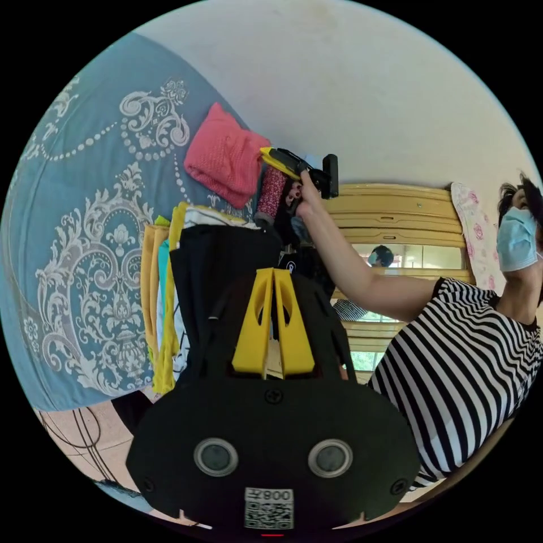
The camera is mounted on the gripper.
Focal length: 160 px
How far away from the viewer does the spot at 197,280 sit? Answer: 21.1 cm
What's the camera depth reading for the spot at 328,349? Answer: 6.8 cm
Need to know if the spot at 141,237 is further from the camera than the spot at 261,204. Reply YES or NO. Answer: NO
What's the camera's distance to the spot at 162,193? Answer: 28.8 cm
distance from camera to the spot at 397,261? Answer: 75.4 cm
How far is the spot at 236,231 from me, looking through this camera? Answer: 29.6 cm
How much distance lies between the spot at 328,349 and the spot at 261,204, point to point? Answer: 69.0 cm
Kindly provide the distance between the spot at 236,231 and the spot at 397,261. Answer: 91.6 cm
